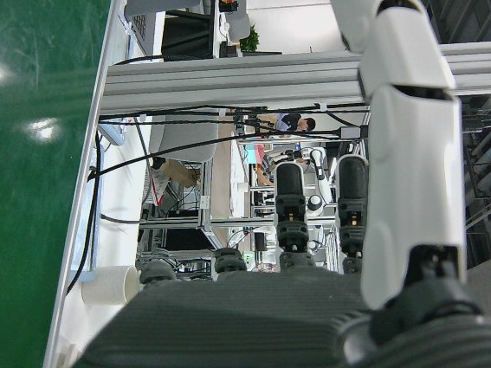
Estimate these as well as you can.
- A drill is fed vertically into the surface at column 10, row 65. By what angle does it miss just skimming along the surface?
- approx. 90 degrees
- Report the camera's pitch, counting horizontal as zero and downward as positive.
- approx. 1 degree
